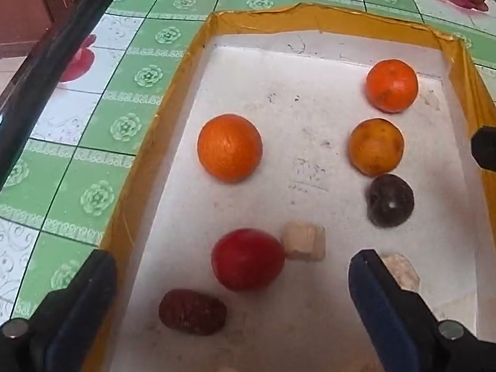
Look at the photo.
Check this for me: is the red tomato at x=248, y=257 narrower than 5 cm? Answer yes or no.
Yes.
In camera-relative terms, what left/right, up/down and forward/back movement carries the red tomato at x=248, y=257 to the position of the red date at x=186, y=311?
Left by 2.6 cm, then down by 2.2 cm, then back by 0.7 cm.
